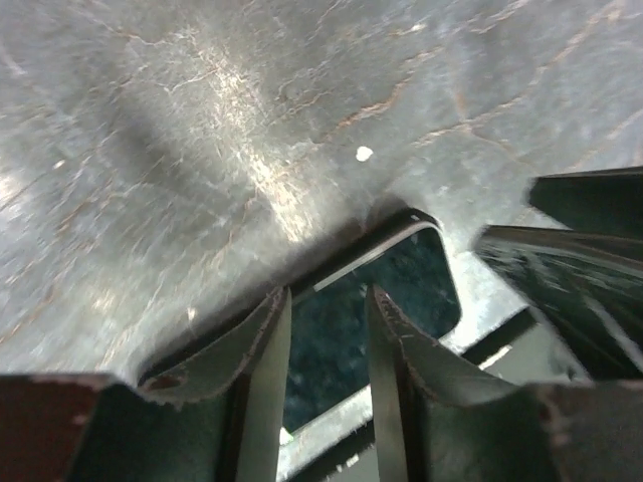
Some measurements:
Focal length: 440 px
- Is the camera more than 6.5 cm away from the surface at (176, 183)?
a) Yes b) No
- a
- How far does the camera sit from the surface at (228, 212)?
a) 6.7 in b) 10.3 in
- a
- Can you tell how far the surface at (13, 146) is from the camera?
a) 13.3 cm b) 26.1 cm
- a
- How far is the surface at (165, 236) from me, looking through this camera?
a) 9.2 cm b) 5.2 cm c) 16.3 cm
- c
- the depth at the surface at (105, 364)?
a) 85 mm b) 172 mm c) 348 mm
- b
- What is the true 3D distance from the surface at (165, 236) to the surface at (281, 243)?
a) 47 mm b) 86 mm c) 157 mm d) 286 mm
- a
